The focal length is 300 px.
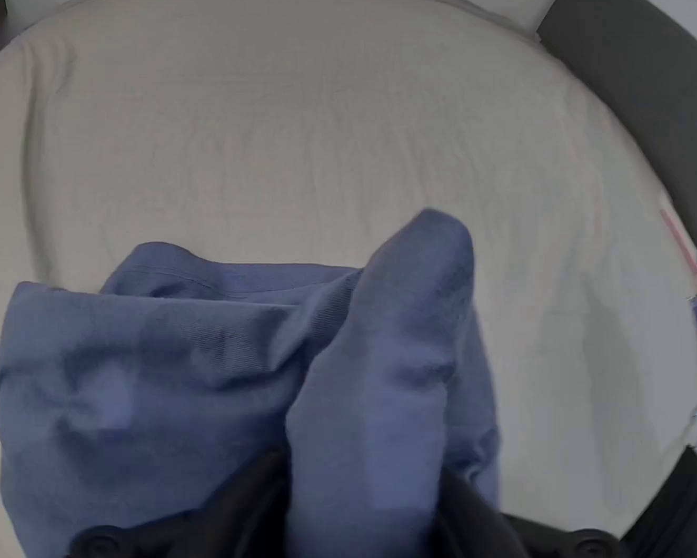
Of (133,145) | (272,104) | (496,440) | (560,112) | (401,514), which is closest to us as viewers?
(401,514)

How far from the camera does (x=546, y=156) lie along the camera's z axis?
0.926ft

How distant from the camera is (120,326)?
10.4 centimetres

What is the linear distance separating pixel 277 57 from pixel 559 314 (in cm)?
33.4

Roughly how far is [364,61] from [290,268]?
10.24 inches

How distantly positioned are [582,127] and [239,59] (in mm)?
564

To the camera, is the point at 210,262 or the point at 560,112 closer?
the point at 210,262

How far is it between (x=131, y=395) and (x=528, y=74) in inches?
28.85

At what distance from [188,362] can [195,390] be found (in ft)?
0.041

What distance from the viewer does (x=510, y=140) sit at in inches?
10.57

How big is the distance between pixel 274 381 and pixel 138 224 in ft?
0.378

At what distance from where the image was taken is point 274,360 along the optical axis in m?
0.118

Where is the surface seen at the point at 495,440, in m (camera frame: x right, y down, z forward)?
(0.080, 0.085, 0.133)

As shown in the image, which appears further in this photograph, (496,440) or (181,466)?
(496,440)

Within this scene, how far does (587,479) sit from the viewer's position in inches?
5.37

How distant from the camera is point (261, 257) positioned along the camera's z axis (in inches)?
5.83

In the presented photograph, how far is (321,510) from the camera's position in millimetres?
58

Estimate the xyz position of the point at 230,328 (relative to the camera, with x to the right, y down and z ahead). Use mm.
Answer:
(-49, 20, 116)

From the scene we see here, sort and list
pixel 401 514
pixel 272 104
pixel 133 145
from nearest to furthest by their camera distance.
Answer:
pixel 401 514 < pixel 133 145 < pixel 272 104

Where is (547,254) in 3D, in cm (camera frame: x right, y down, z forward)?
(16.0, -2.3, 20.8)

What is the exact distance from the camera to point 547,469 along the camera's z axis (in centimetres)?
13.5

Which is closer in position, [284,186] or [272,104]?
[284,186]

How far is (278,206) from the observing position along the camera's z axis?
0.163m
